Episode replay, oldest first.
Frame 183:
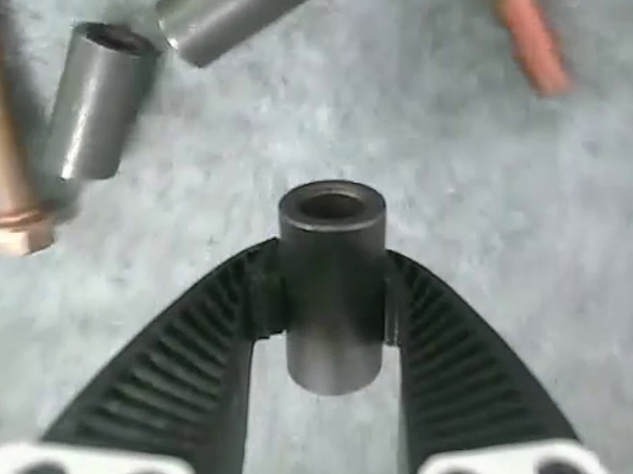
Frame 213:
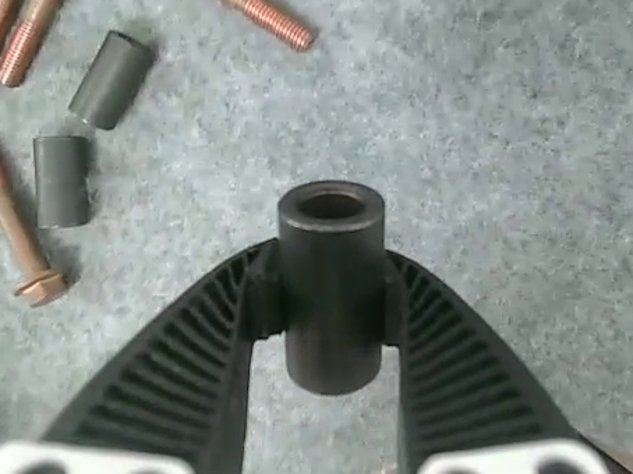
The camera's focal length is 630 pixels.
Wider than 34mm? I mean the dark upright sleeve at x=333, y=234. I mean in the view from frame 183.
No
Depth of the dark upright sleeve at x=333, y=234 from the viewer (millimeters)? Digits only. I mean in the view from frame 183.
111
